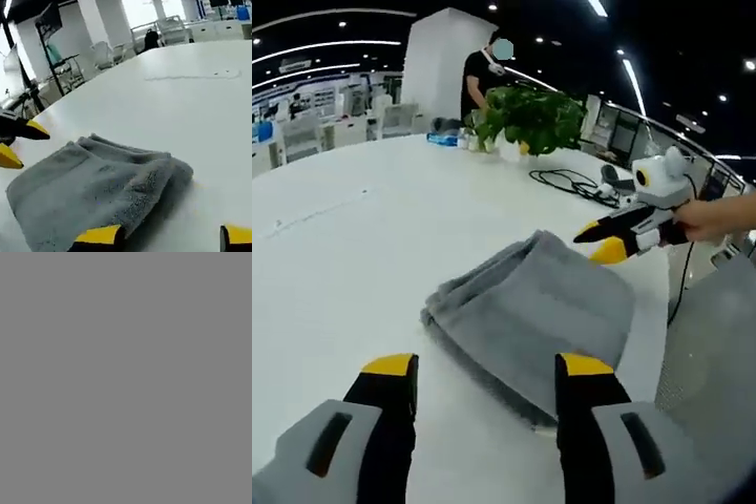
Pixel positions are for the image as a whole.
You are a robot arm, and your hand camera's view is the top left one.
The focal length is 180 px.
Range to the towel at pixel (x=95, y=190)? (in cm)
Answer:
The camera is 18.0 cm from the towel at pixel (x=95, y=190).
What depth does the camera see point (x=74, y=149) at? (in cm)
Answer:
26.0 cm.
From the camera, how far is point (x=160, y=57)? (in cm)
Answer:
The camera is 84.7 cm from point (x=160, y=57).
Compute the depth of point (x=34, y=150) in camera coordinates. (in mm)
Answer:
Estimated at 446 mm.
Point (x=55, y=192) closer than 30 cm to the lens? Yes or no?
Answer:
yes
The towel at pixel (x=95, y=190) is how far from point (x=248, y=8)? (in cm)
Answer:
I get 351.5 cm.
